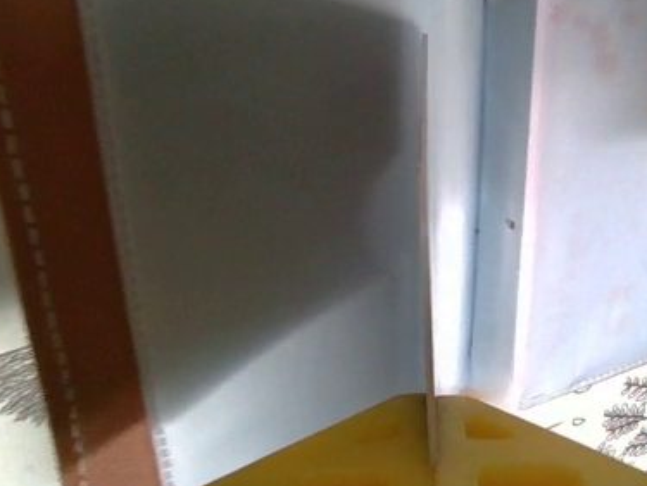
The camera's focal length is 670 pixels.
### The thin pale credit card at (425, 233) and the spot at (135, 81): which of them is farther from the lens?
thin pale credit card at (425, 233)

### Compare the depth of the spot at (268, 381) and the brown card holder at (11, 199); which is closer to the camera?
brown card holder at (11, 199)

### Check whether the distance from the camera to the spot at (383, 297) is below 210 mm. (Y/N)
Y

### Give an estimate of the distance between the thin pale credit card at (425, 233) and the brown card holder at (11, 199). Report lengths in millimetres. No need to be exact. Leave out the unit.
64

